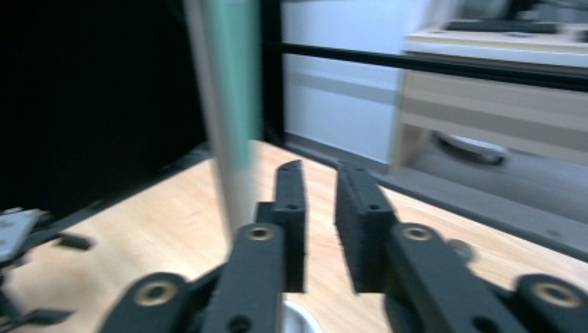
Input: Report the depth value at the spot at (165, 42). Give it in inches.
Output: Around 54.6 in.
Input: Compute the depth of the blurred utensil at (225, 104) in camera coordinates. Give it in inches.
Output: Around 6.7 in.
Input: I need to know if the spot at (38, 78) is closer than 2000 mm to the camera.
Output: Yes.
